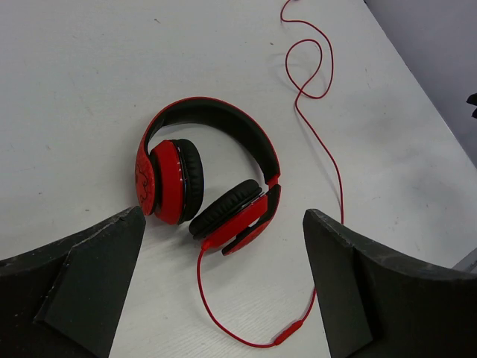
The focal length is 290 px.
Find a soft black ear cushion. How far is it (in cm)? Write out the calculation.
Location: (239, 195)
Edges: (192, 233), (257, 182)
Span in the image = √((257 − 192)² + (233 − 182)²) = 83 px
Real span ≈ 8.2 cm
Depth = focal length × real span / span in the image = 290 × 8.2 / 83 = 28.7 cm
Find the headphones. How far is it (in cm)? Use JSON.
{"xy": [168, 173], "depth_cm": 26.5}
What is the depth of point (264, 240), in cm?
37.0
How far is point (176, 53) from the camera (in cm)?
43.4
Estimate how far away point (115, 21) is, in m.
0.414
